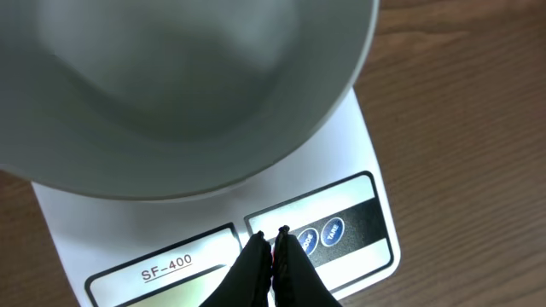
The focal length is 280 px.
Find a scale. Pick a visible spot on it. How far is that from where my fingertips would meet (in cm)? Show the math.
Where the fingertips would meet: at (272, 251), depth: about 9.5 cm
Scale: at (148, 252), depth: about 12.3 cm
Forward = object depth - fingertip depth = 12.3 - 9.5 = 2.8 cm
Right of the fingertips: about -5.5 cm
Down from the fingertips: about 1.1 cm
Straight-line distance = sqrt(forward^2 + right^2 + down^2) = sqrt(2.8^2 + (-5.5)^2 + 1.1^2) = 6.3 cm
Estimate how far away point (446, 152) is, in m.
0.17
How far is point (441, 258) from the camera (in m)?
0.17
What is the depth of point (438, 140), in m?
0.17
